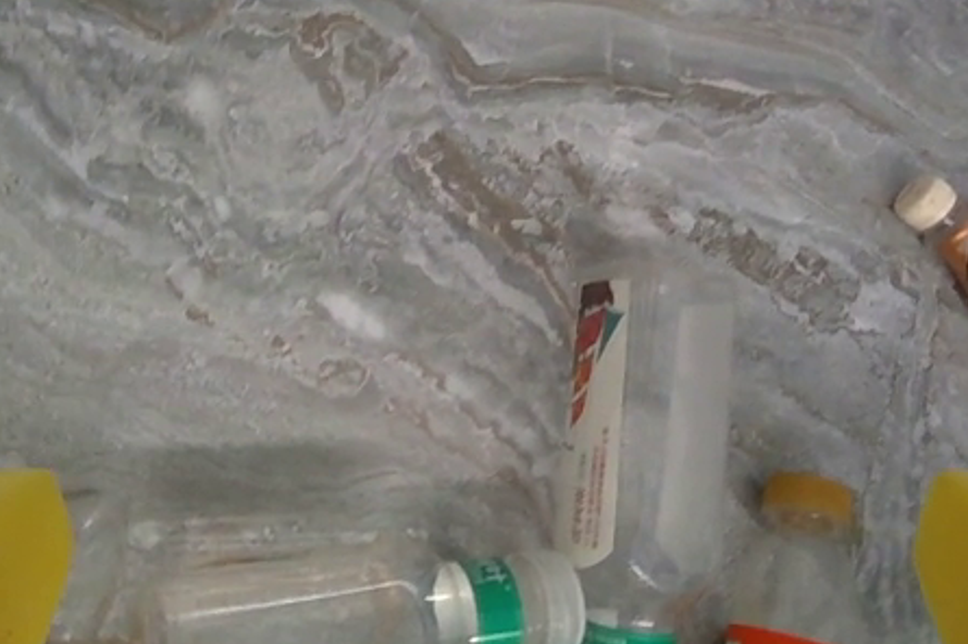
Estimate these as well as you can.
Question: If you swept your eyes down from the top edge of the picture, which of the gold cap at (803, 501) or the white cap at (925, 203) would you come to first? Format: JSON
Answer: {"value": "the white cap"}

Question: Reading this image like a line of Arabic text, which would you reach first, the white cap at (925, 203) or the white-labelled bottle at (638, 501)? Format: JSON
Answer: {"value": "the white cap"}

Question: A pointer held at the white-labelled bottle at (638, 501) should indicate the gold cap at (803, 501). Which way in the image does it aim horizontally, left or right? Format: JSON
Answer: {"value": "right"}

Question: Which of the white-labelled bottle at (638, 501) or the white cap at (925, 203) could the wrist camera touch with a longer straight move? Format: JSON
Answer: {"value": "the white cap"}

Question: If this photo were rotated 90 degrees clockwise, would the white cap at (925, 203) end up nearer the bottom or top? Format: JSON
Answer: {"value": "bottom"}

